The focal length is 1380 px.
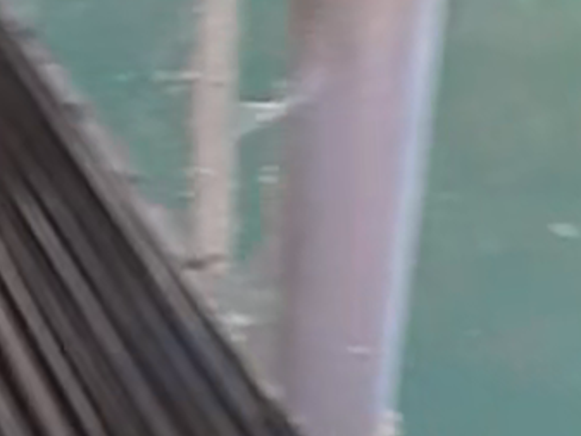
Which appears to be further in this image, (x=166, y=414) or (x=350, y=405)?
(x=166, y=414)

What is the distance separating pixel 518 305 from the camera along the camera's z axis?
6.148 feet

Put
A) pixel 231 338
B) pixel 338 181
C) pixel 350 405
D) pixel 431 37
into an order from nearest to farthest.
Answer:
pixel 431 37 < pixel 338 181 < pixel 350 405 < pixel 231 338

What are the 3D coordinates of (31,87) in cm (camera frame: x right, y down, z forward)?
(-26.6, -13.5, 141.4)

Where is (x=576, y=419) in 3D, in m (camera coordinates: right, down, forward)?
(0.366, 0.258, 1.764)

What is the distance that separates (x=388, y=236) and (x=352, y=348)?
0.113 meters

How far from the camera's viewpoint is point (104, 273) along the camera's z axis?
122.7 centimetres

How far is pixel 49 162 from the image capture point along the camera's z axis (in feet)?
4.287

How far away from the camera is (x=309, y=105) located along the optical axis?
32.84 inches

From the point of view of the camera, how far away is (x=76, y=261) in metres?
1.231

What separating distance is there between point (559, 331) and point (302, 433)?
0.865 meters

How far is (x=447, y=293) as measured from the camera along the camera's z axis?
1.874 m

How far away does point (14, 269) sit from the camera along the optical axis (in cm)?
124.3

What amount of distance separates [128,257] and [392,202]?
0.404 meters

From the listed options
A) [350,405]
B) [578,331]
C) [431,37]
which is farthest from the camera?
[578,331]

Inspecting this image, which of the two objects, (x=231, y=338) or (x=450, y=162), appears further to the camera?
(x=450, y=162)

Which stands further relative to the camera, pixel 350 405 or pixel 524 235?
pixel 524 235

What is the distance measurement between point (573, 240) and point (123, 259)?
88.5 cm

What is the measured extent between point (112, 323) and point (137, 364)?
46mm

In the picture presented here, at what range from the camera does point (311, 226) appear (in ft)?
3.107

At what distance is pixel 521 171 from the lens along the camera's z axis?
1.960 meters

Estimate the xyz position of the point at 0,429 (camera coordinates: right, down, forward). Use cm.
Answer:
(-24.1, 17.7, 114.8)

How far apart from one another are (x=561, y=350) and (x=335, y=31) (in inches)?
44.45
